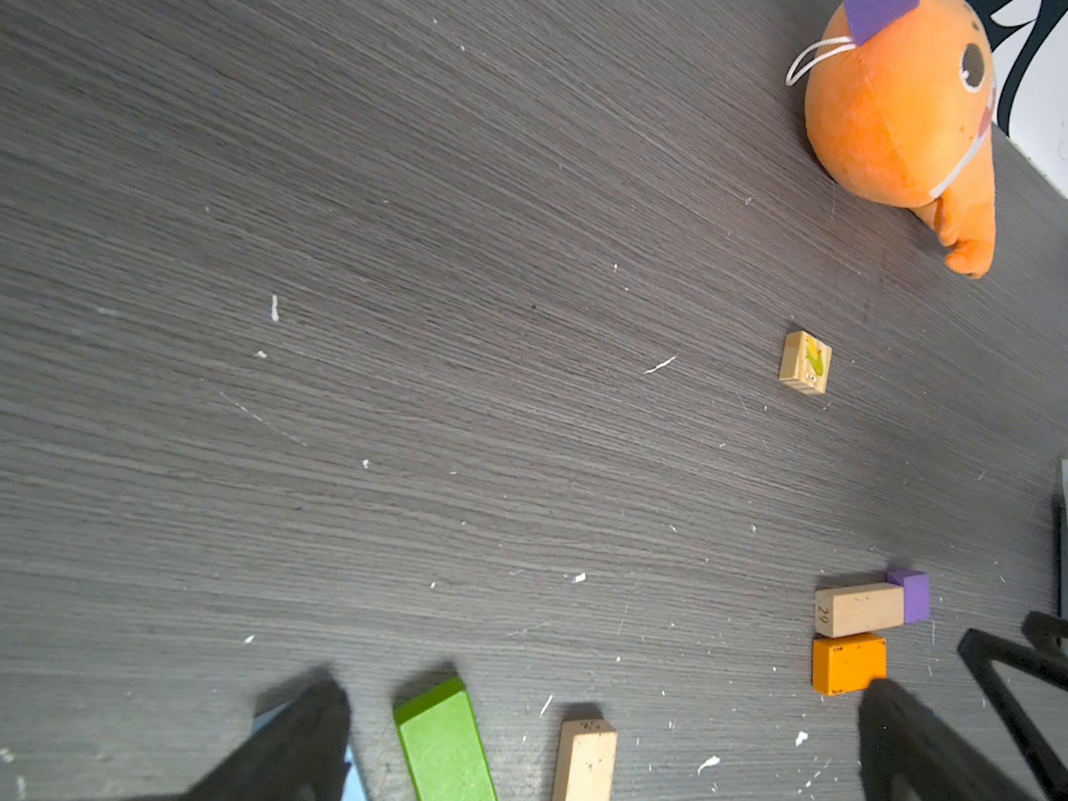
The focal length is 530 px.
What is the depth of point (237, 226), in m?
0.206
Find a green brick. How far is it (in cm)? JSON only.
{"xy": [438, 726], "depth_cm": 22.0}
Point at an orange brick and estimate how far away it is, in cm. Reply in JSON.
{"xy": [848, 657], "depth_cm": 34.1}
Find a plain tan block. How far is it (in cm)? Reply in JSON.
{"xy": [586, 756], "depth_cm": 25.2}
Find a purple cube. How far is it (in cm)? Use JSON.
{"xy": [912, 578], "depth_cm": 37.8}
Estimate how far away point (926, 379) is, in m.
0.425
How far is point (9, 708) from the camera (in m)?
0.170
